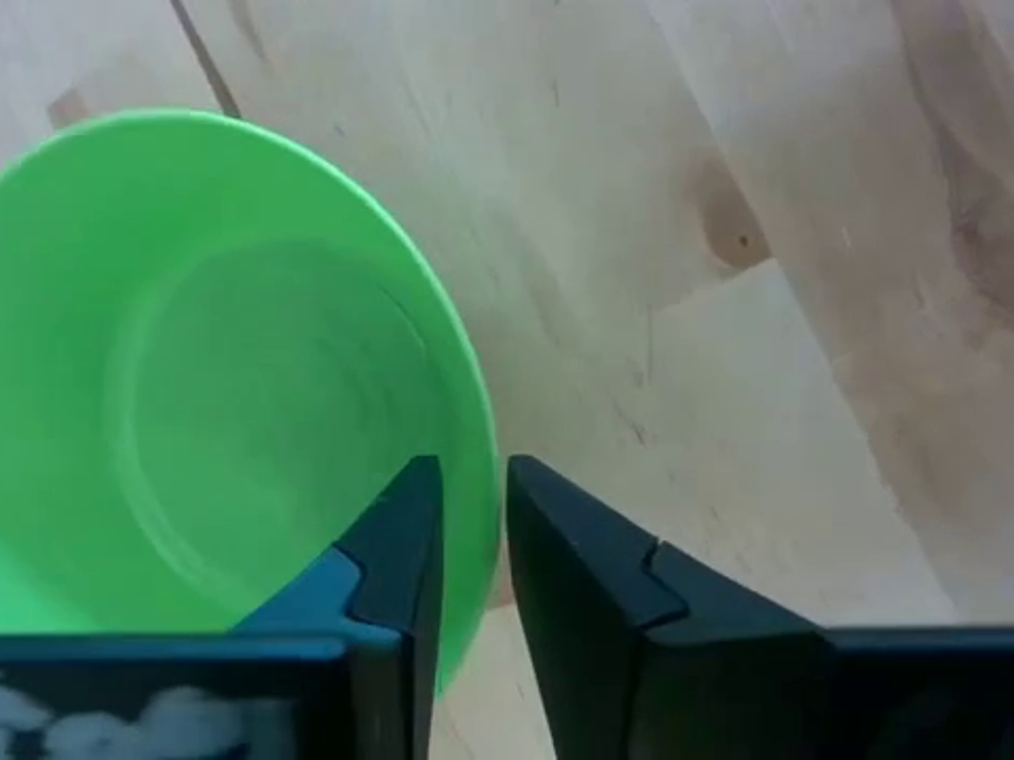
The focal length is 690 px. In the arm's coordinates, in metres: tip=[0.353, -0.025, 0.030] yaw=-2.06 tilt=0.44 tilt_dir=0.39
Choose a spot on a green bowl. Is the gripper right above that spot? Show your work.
Green bowl: at (195, 362)
Where the gripper would land: (537, 453)
Gap right in the picture ≈ -0.066 m
Gap up in the picture ≈ 0.018 m
Picture right, in the arm's axes = (cos(yaw), sin(yaw)) = (cos(-2.06), sin(-2.06)) = (-0.470, -0.883)
Picture up, in the arm's axes = (-sin(yaw), cos(yaw)) = (0.883, -0.470)
Move = gap right × picture right + gap up × picture up = -0.066 × (-0.470, -0.883) + 0.018 × (0.883, -0.470) = (0.047, 0.050) m
New position = tip + move = (0.353, -0.025) + (0.047, 0.050) = (0.400, 0.025) m
Length of the move = √(0.047² + 0.050²) = 0.069 m
Lined up (within 0.02 m)? 0.069 ≥ 0.02, so no
